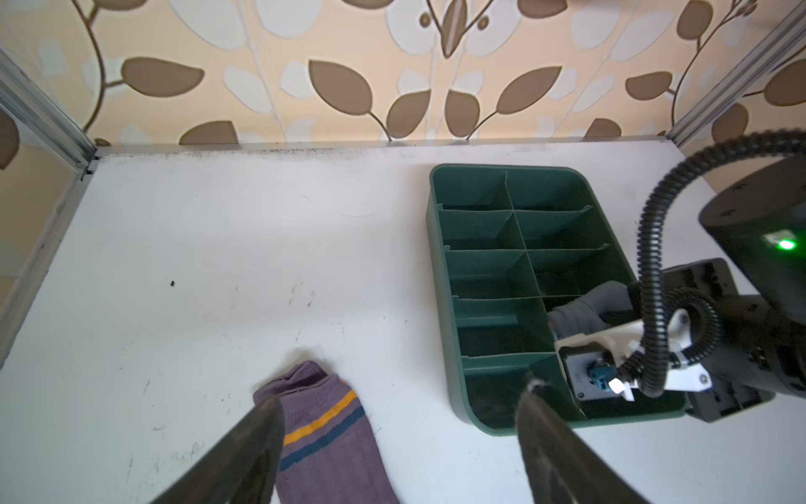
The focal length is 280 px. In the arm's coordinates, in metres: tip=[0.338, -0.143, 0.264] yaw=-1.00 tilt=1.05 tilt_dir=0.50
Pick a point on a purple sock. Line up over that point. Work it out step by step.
Purple sock: at (331, 464)
Going straight down, the gripper lands at: (369, 438)
Gap right in the image ≈ -0.037 m
Gap up in the image ≈ -0.020 m
Image right, in the arm's axes = (cos(yaw), sin(yaw)) = (cos(-1.00), sin(-1.00)) = (0.540, -0.841)
Image up, in the arm's axes = (-sin(yaw), cos(yaw)) = (0.841, 0.540)
Move = gap right · image right + gap up · image up = -0.037 · (0.540, -0.841) + (-0.020) · (0.841, 0.540) = (-0.037, 0.020) m
Goal = tip + move = (0.338, -0.143) + (-0.037, 0.020) = (0.301, -0.123) m
Distance to move = √((-0.037)² + 0.020²) = 0.042 m
Already lined up (within 0.02 m)? 0.042 ≥ 0.02, so no
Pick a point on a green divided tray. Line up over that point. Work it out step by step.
Green divided tray: at (499, 261)
Going straight down, the gripper lands at: (369, 438)
Gap right in the image ≈ 0.160 m
Gap up in the image ≈ 0.186 m
Image right, in the arm's axes = (cos(yaw), sin(yaw)) = (cos(-1.00), sin(-1.00)) = (0.540, -0.841)
Image up, in the arm's axes = (-sin(yaw), cos(yaw)) = (0.841, 0.540)
Move = gap right · image right + gap up · image up = 0.160 · (0.540, -0.841) + 0.186 · (0.841, 0.540) = (0.243, -0.034) m
Goal = tip + move = (0.338, -0.143) + (0.243, -0.034) = (0.581, -0.177) m
Distance to move = √(0.243² + (-0.034)²) = 0.245 m
Already lined up (within 0.02 m)? 0.245 ≥ 0.02, so no
